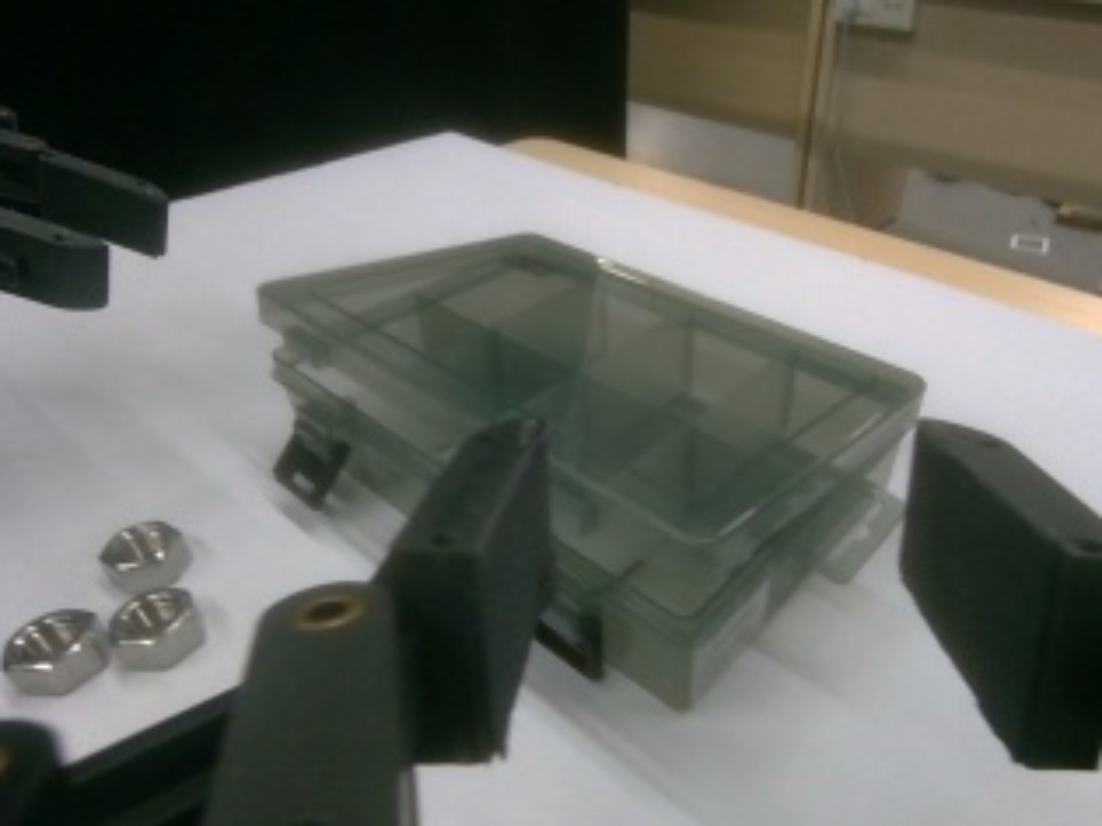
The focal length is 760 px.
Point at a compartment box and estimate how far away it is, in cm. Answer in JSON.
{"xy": [554, 313], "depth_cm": 31.7}
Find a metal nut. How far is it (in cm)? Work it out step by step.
Position in the image: (57, 656)
Endpoints: (55, 614), (55, 694)
Apparent size = 694 - 614 = 80 px
Physical size ≈ 2.2 cm
Distance from the camera = focal length × physical size / apparent size = 760 × 2.2 / 80 = 20.9 cm
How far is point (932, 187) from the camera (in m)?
2.397
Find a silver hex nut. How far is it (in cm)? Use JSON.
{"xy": [148, 554], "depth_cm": 23.6}
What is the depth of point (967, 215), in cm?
230.6
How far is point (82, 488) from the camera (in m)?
0.277
